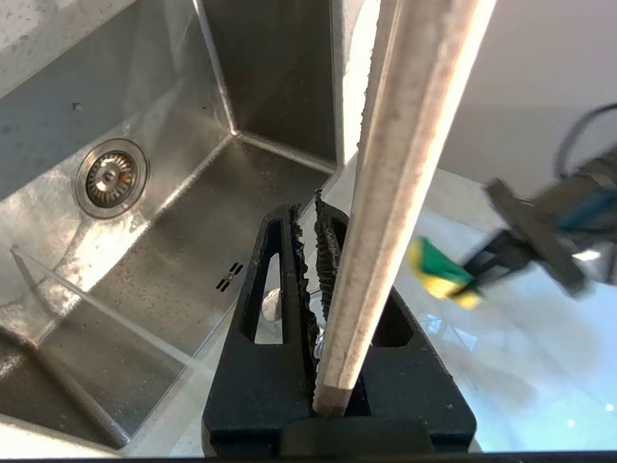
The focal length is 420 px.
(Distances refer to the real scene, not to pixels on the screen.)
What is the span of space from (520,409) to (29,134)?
27.01 inches

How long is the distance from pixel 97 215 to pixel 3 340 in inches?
7.53

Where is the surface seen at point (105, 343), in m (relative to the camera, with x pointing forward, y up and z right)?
(0.538, -0.153, -0.278)

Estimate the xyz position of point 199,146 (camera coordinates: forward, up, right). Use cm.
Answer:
(67.2, 14.0, -18.3)

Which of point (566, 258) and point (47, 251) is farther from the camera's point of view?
point (47, 251)

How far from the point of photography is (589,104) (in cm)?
60.9

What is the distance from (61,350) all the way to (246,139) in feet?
1.446

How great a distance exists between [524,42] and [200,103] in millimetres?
467

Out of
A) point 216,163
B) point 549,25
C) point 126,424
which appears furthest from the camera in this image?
point 216,163

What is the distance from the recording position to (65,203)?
49.6 cm

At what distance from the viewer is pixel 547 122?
0.655 m

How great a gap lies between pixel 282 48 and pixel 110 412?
0.517 m

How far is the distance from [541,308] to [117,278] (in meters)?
0.630

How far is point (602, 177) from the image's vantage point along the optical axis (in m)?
0.338

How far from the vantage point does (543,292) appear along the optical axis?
65.9 centimetres

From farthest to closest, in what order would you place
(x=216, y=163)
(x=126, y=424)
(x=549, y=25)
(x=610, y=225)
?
(x=216, y=163) > (x=549, y=25) > (x=126, y=424) > (x=610, y=225)

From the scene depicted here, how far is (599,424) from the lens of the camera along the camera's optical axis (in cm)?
55.3

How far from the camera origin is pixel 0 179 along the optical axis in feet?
1.349

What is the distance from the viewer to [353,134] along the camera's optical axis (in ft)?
2.139

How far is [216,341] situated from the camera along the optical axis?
53.8 centimetres

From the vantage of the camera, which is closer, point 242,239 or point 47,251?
point 47,251

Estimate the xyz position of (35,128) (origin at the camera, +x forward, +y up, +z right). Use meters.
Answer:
(0.423, 0.112, -0.299)

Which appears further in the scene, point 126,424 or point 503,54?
point 503,54
